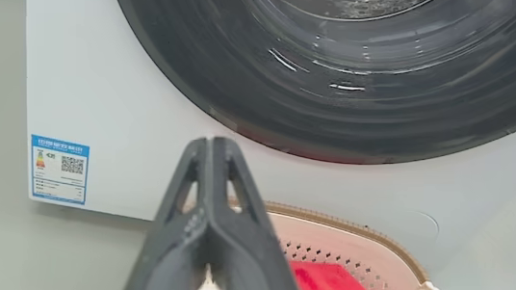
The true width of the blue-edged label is seventy millimetres.
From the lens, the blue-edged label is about five hundred seventy millimetres away.
